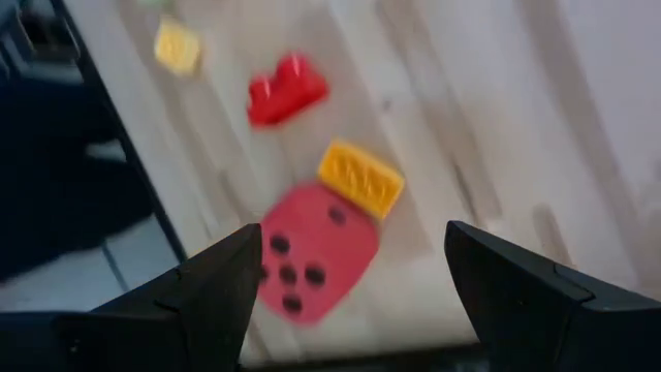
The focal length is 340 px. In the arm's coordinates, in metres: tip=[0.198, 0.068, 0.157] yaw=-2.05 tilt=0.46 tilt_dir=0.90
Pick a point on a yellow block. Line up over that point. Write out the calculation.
Yellow block: pixel (354, 174)
Where the gripper would land: (440, 155)
Gap right in the image ~ -0.059 m
Gap up in the image ~ -0.016 m
Image right, in the arm's axes = (cos(yaw), sin(yaw)) = (cos(-2.05), sin(-2.05)) = (-0.461, -0.887)
Image up, in the arm's axes = (-sin(yaw), cos(yaw)) = (0.887, -0.461)
Move = gap right * image right + gap up * image up = -0.059 * (-0.461, -0.887) + (-0.016) * (0.887, -0.461) = (0.013, 0.060) m
Target = tip + move = (0.198, 0.068) + (0.013, 0.060) = (0.211, 0.128) m
Length of the move = sqrt(0.013**2 + 0.060**2) = 0.061 m
Lined up before the move (within 0.02 m)? 0.061 >= 0.02, so no
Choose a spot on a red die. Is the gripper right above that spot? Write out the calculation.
Red die: pixel (320, 238)
Where the gripper would land: (440, 155)
Gap right in the image ~ -0.063 m
Gap up in the image ~ -0.050 m
Image right, in the arm's axes = (cos(yaw), sin(yaw)) = (cos(-2.05), sin(-2.05)) = (-0.461, -0.887)
Image up, in the arm's axes = (-sin(yaw), cos(yaw)) = (0.887, -0.461)
Move = gap right * image right + gap up * image up = -0.063 * (-0.461, -0.887) + (-0.050) * (0.887, -0.461) = (-0.015, 0.079) m
Target = tip + move = (0.198, 0.068) + (-0.015, 0.079) = (0.183, 0.147) m
Length of the move = sqrt((-0.015)**2 + 0.079**2) = 0.080 m
Lined up (within 0.02 m)? 0.080 >= 0.02, so no
